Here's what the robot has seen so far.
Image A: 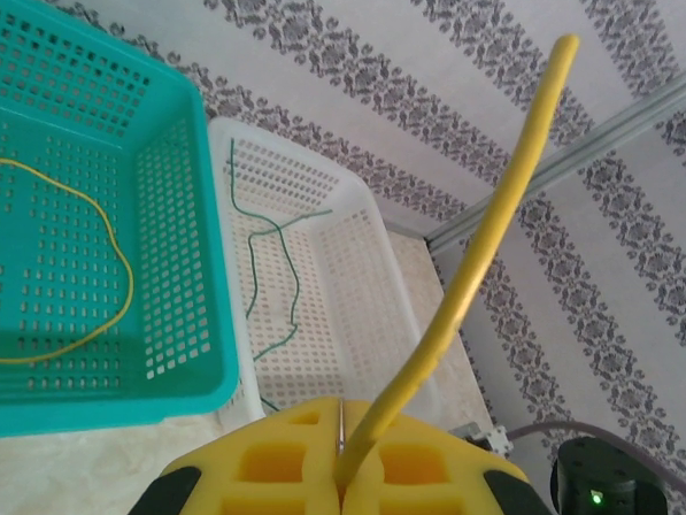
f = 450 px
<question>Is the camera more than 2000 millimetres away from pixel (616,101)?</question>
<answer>no</answer>
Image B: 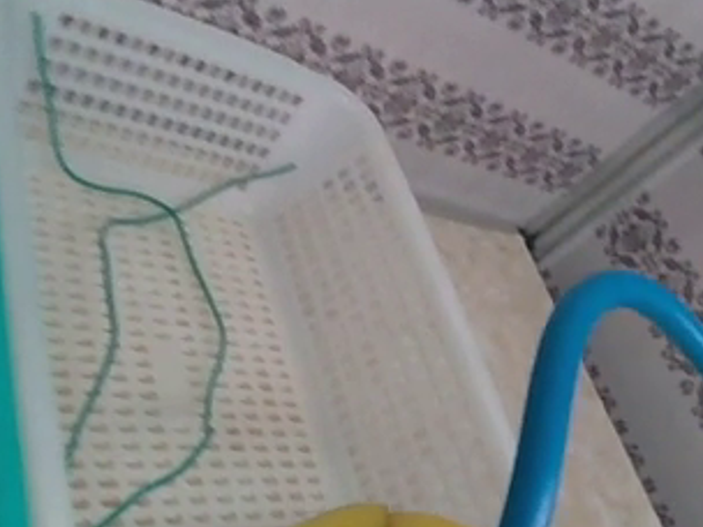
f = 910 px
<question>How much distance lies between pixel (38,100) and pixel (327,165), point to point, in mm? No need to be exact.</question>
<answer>186 millimetres</answer>
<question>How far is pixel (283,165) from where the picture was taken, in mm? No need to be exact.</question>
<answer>600 millimetres</answer>
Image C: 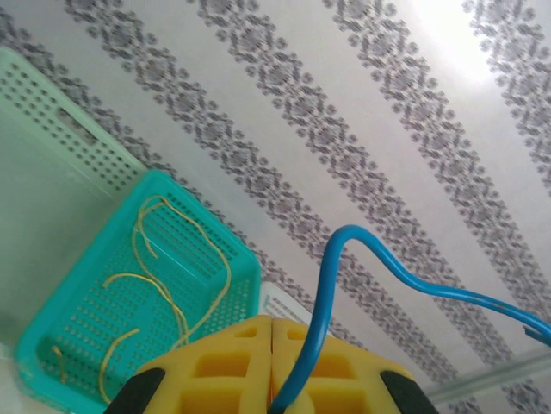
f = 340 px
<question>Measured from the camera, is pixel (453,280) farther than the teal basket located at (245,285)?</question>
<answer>yes</answer>
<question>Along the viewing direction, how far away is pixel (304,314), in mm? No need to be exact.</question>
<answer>655 millimetres</answer>
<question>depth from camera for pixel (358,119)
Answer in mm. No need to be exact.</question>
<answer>518 millimetres</answer>
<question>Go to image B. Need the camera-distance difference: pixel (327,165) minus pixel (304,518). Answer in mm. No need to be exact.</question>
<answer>95 millimetres</answer>
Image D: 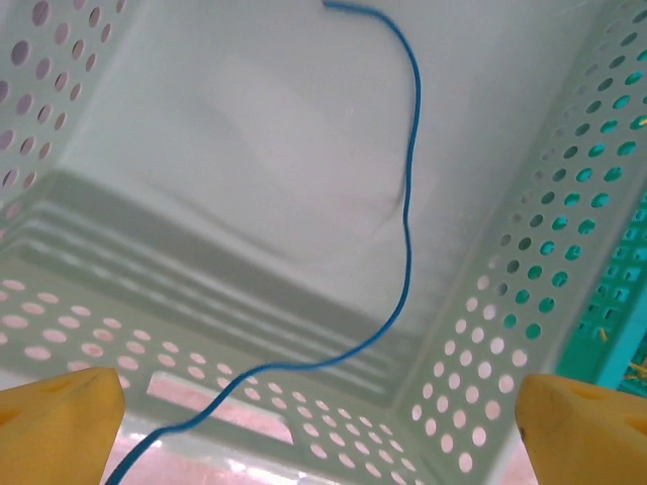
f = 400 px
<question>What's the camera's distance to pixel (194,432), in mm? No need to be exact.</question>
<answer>146 millimetres</answer>
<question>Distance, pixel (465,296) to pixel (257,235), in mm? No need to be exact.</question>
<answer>132 millimetres</answer>
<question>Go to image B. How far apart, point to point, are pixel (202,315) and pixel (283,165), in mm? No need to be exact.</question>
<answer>123 millimetres</answer>
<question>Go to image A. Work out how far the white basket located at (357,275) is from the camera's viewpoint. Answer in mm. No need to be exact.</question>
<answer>610 millimetres</answer>
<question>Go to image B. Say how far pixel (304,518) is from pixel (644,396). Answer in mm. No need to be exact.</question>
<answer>463 millimetres</answer>
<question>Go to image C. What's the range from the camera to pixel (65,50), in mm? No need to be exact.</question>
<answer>478 millimetres</answer>
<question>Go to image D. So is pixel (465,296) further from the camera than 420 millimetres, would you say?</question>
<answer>no</answer>
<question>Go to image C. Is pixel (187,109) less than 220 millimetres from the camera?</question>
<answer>no</answer>
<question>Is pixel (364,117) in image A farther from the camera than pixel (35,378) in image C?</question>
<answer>yes</answer>
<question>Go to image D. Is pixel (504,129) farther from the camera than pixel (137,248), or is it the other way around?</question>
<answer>pixel (504,129)</answer>
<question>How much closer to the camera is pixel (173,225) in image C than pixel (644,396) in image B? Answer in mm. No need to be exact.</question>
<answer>277 millimetres</answer>
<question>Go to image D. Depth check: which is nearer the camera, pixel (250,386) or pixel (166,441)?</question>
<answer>pixel (166,441)</answer>
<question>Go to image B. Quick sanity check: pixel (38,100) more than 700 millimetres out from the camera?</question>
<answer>no</answer>
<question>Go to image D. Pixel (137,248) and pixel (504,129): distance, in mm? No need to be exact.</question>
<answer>232 millimetres</answer>
